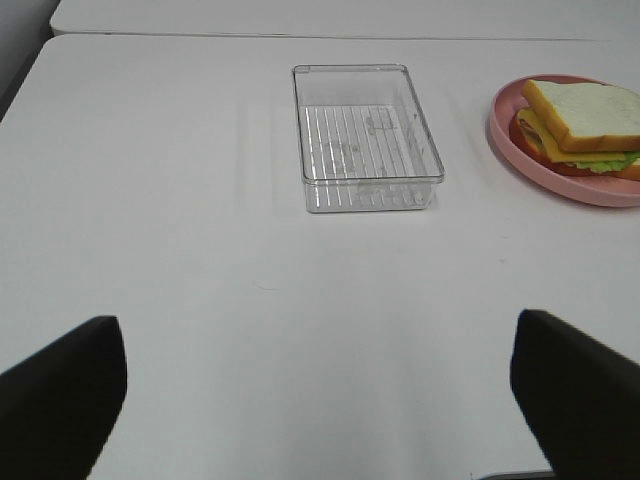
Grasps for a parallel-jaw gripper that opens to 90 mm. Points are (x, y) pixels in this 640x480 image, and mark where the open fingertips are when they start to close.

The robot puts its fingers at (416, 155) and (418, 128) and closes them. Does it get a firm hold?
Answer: No

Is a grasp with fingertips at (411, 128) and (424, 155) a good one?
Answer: No

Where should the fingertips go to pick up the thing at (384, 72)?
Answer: [[397, 143], [437, 139]]

